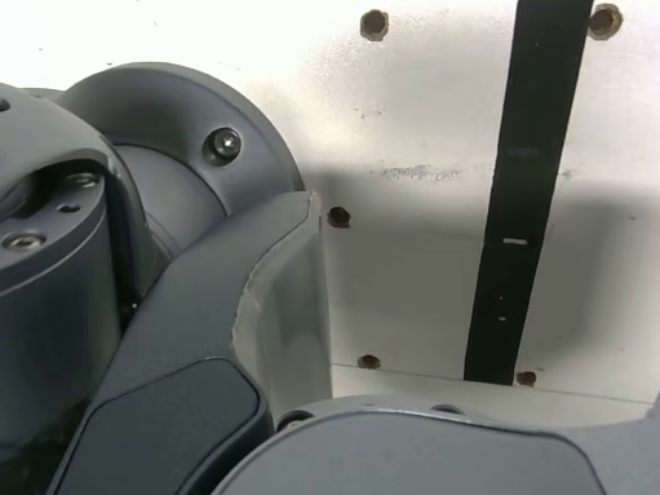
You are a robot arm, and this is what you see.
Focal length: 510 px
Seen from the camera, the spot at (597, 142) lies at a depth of 6.2 inches.
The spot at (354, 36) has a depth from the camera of 6.1 inches.
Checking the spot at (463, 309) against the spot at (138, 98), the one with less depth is the spot at (138, 98).
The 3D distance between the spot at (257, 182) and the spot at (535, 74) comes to 3.6 inches.
